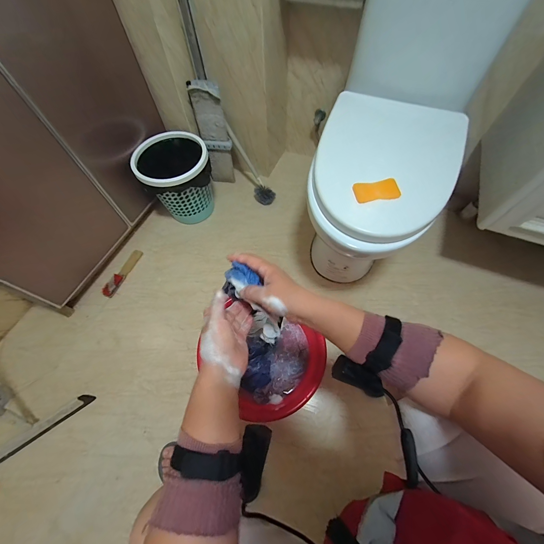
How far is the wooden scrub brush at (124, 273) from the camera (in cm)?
97.6
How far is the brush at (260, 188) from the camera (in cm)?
106.5
